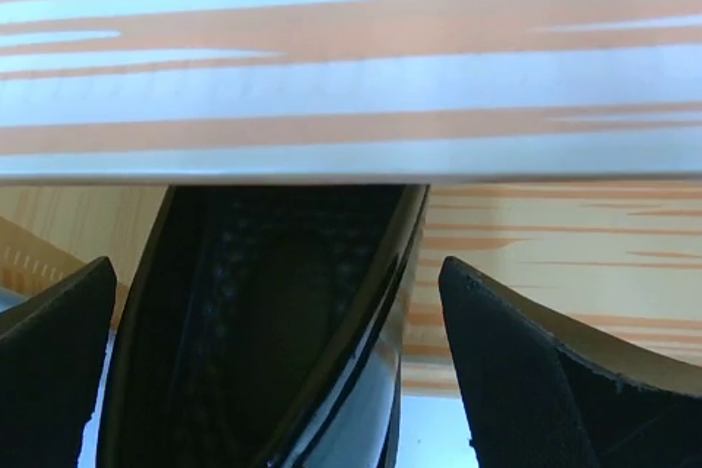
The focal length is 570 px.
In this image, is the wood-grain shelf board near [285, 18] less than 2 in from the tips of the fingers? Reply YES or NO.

NO.

